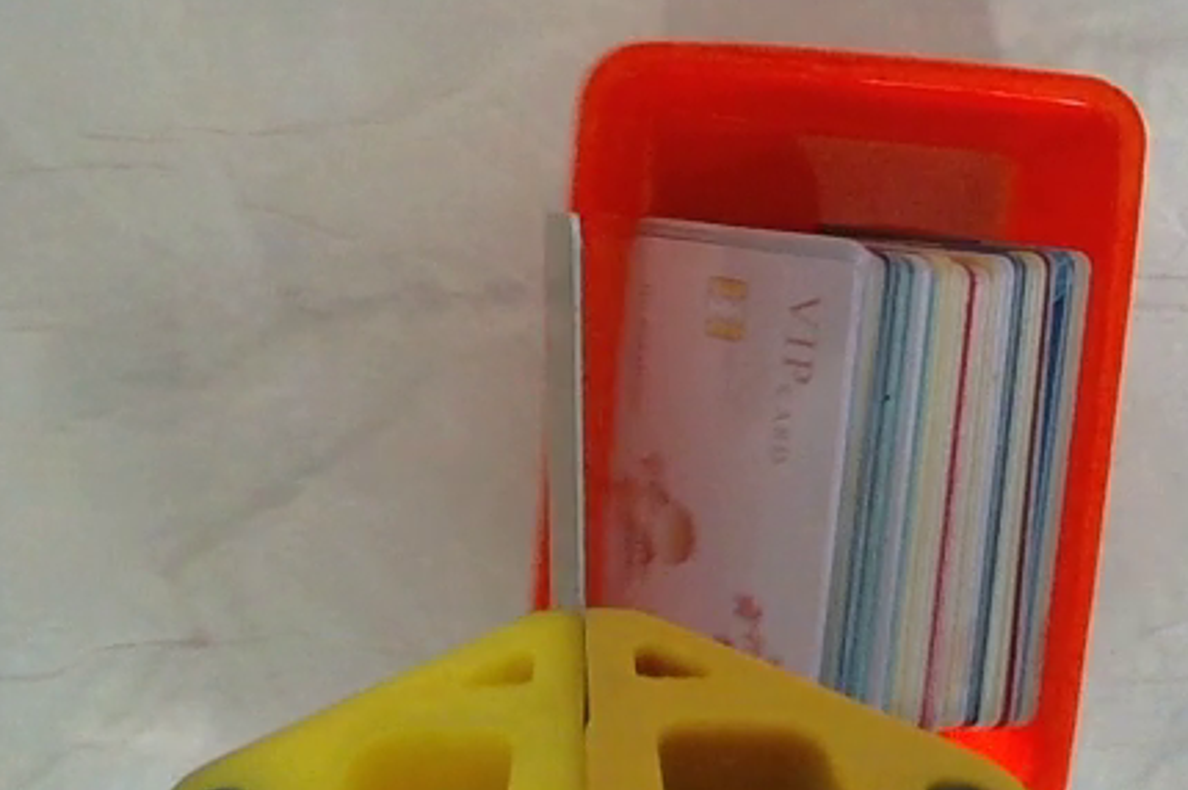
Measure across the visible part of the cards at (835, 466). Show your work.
Actual size ≈ 8.2 cm
Edges: (620, 436), (1061, 498)
Apparent size = √((1061 - 620)² + (498 - 436)²) = 445 px
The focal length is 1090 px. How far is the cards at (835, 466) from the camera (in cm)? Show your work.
Depth = focal length · actual size / apparent size = 1090 · 8.2 / 445 = 20.1 cm
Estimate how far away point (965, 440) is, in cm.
18.7
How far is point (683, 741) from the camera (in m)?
0.071
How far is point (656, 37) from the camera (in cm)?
22.8
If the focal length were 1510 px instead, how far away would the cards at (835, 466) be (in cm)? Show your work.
Depth = focal length · actual size / apparent size = 1510 · 8.2 / 445 = 27.8 cm
